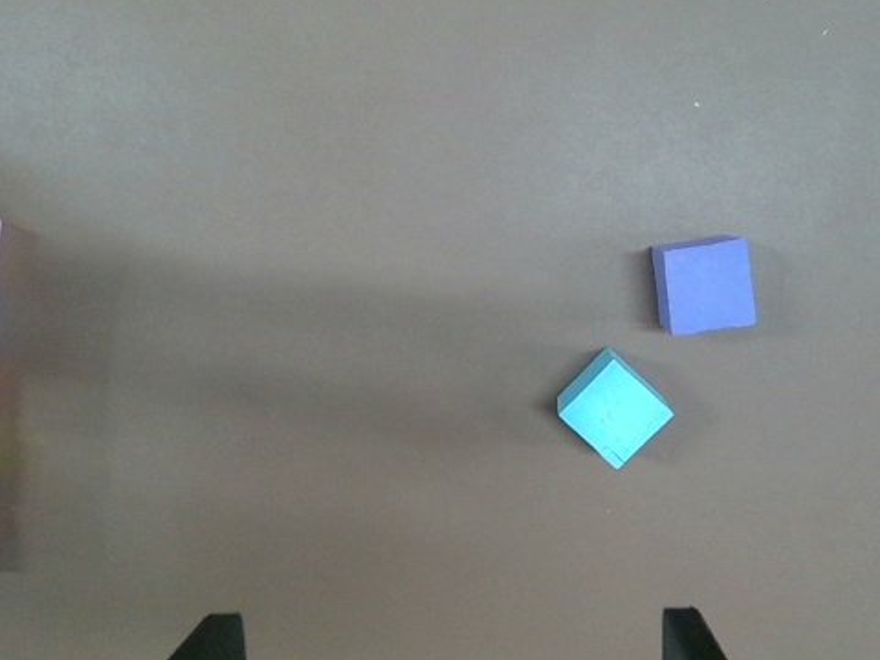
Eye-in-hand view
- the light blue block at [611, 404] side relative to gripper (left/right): right
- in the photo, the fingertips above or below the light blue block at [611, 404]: below
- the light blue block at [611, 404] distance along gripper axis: 0.353m
